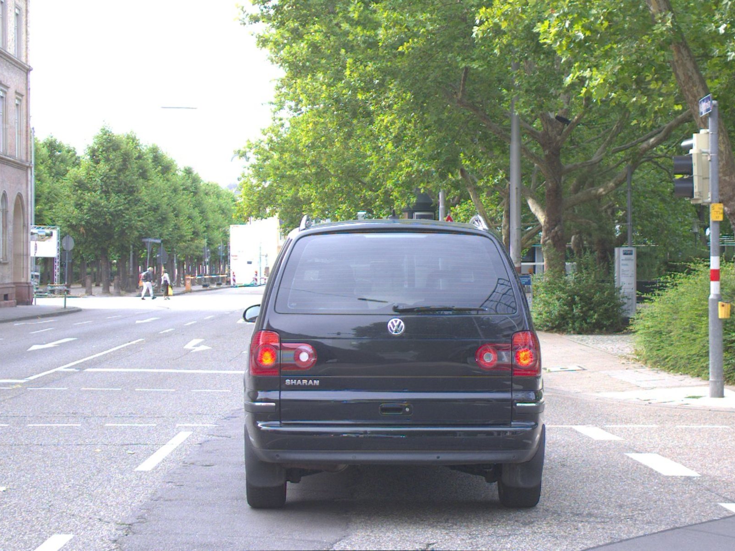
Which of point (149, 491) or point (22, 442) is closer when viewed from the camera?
point (149, 491)

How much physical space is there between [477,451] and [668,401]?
35.7 ft

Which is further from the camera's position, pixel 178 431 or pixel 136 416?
pixel 136 416

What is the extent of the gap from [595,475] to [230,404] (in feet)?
24.2

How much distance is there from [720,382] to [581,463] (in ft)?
29.4

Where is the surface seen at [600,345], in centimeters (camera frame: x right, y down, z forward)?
(452, 135, 3057)

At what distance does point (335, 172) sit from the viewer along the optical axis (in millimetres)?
74110

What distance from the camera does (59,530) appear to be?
29.1 feet

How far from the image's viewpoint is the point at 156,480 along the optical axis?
36.5 feet

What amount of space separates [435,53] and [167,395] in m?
18.7

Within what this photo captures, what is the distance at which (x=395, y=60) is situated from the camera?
38.3 metres

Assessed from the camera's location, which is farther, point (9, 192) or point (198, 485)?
point (9, 192)

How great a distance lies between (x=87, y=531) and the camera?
882 centimetres

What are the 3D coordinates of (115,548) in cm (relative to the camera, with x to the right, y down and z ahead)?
(-134, 145, 838)

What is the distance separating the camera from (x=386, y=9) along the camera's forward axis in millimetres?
39230

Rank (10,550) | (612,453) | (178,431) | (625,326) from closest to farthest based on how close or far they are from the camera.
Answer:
1. (10,550)
2. (612,453)
3. (178,431)
4. (625,326)

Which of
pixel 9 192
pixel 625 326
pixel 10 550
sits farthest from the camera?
pixel 9 192

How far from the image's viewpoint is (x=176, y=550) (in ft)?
26.9

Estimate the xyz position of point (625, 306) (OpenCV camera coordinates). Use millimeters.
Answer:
(5946, 697, 36347)

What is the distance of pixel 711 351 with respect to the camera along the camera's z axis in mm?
20682

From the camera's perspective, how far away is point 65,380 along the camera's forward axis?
2141cm

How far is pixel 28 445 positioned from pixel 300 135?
2461 inches

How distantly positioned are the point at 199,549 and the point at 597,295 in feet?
93.8
